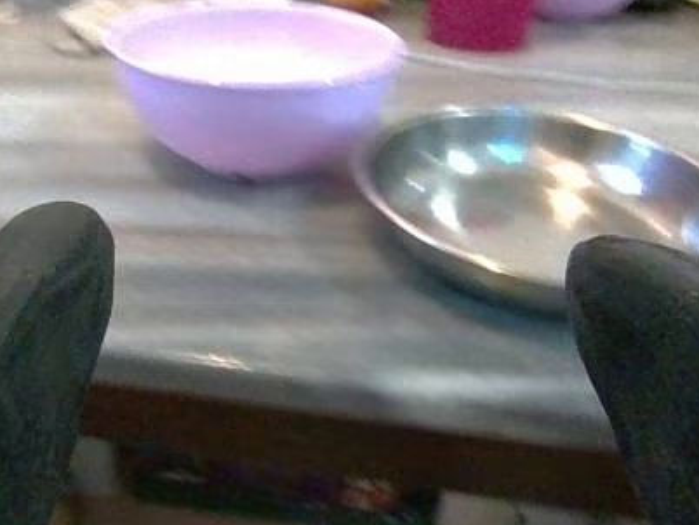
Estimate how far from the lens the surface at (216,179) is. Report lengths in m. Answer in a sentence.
The surface at (216,179) lies at roughly 0.340 metres from the camera.
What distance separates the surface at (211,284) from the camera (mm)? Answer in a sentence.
In camera coordinates, the surface at (211,284) has a depth of 274 millimetres.
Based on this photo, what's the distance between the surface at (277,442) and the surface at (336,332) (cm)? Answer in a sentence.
From the surface at (277,442) to the surface at (336,332) it is 4.4 centimetres.
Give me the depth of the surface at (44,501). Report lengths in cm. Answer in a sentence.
Measured from the camera, the surface at (44,501) is 7.8 centimetres away.
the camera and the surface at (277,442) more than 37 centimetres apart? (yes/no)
no
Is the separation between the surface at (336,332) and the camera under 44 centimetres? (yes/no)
yes
